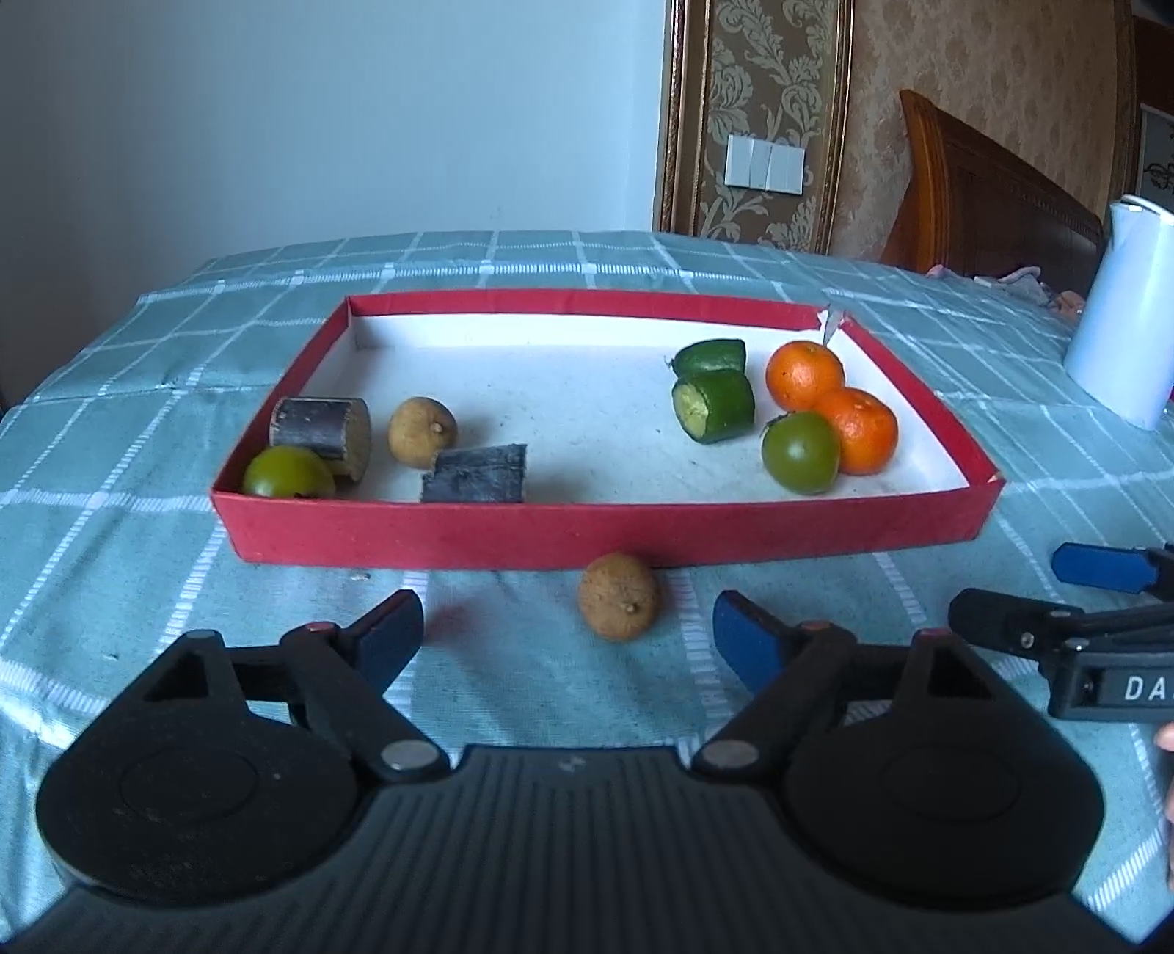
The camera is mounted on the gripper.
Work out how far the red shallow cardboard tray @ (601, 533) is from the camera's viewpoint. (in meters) about 0.169 m
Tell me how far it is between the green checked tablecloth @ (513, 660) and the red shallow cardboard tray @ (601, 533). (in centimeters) about 4.7 cm
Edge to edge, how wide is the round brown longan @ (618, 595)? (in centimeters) about 2.4 cm
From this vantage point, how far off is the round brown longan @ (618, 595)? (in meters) about 0.153 m
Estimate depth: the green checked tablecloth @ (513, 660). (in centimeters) about 15.7 cm
